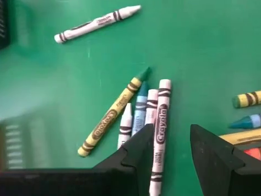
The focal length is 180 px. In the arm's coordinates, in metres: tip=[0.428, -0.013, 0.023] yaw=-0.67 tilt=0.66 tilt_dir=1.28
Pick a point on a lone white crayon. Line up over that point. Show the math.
Lone white crayon: pixel (97, 24)
Where the gripper would land: (179, 134)
Offset right in the picture ≈ -0.073 m
Offset up in the picture ≈ 0.104 m
Picture right, in the arm's axes = (cos(yaw), sin(yaw)) = (cos(-0.67), sin(-0.67)) = (0.784, -0.621)
Picture up, in the arm's axes = (-sin(yaw), cos(yaw)) = (0.621, 0.784)
Move = offset right · picture right + offset up · picture up = -0.073 · (0.784, -0.621) + 0.104 · (0.621, 0.784) = (0.007, 0.127) m
Target = tip + move = (0.428, -0.013) + (0.007, 0.127) = (0.435, 0.114) m
Distance to move = √(0.007² + 0.127²) = 0.127 m
Lined up before moving (within 0.02 m)? 0.127 ≥ 0.02, so no
